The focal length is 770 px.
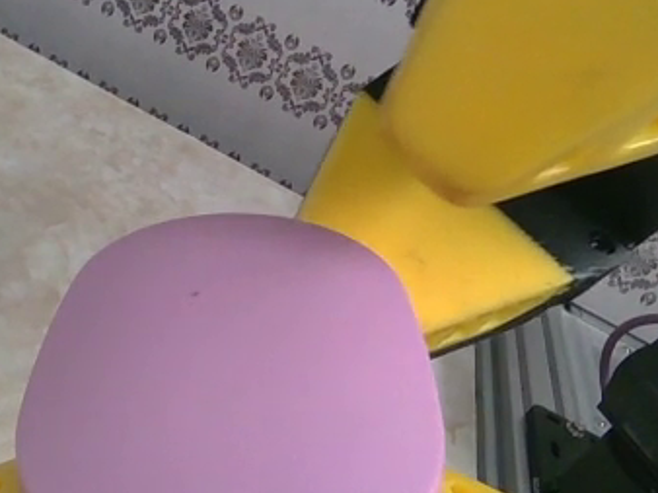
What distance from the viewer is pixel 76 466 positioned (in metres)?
0.062

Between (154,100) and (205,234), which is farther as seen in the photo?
(154,100)

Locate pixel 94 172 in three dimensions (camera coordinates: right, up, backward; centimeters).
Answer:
(-18.0, 5.7, -57.0)

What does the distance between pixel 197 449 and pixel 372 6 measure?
67.6 centimetres

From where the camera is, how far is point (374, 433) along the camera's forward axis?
6.7 centimetres

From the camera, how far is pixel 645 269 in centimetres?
76.9

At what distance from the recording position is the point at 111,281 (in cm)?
8.2

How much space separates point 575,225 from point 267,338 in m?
0.109

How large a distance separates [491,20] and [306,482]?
0.167 feet

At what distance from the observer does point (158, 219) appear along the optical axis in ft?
1.842

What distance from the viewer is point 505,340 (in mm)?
673

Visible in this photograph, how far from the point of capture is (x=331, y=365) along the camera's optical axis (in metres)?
0.073

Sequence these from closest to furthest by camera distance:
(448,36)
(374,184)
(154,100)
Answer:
(448,36) < (374,184) < (154,100)

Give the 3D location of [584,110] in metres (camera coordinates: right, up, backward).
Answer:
(0.026, 0.014, -0.082)

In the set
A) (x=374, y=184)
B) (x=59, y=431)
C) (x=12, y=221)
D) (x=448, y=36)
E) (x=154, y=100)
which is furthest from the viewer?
(x=154, y=100)

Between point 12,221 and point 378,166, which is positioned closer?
point 378,166

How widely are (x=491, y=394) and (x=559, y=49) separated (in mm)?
540

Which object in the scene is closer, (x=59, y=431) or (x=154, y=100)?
(x=59, y=431)

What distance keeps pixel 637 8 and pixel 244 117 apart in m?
0.698

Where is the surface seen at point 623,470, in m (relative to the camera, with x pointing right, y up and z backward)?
(0.169, -0.130, -0.476)

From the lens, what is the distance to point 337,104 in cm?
74.1

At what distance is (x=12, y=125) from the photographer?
1.851 feet
